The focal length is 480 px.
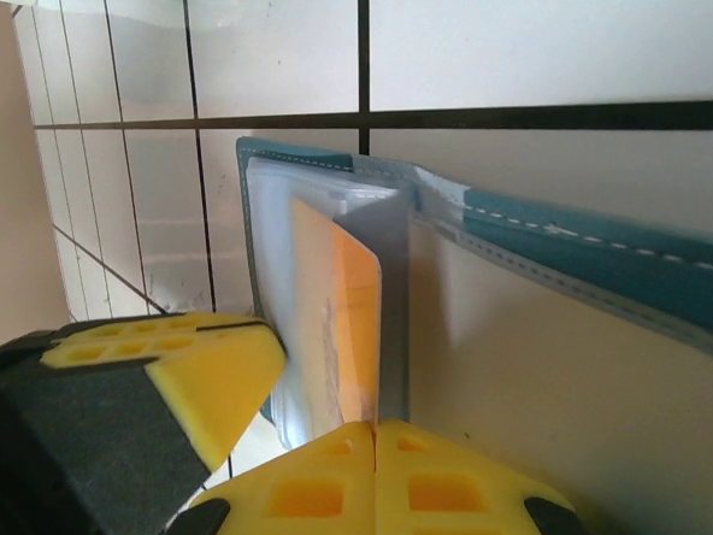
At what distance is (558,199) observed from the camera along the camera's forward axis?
0.267ft

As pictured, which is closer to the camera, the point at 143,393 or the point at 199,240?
the point at 143,393

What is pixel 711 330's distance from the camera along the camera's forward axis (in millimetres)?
66

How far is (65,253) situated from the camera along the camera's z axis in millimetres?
483

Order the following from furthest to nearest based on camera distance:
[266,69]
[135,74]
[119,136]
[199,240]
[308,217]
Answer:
[119,136], [135,74], [199,240], [266,69], [308,217]

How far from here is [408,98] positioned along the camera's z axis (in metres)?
0.103

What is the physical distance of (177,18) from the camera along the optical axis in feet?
0.599

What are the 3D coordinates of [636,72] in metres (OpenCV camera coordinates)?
(0.041, -0.029, 0.069)

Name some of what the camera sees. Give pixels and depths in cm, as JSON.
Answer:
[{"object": "orange card", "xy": [354, 306], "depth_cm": 10.5}]

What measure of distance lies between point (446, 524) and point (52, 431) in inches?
4.21

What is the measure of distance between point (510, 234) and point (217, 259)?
5.42 inches

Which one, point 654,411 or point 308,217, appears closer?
point 654,411

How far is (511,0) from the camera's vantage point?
81mm

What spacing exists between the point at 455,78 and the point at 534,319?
0.049 m

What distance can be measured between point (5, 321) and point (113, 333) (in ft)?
1.740

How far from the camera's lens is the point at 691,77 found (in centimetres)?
6.4

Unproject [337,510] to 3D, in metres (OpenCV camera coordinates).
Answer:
(-0.003, 0.036, 0.069)

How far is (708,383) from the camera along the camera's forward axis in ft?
0.217
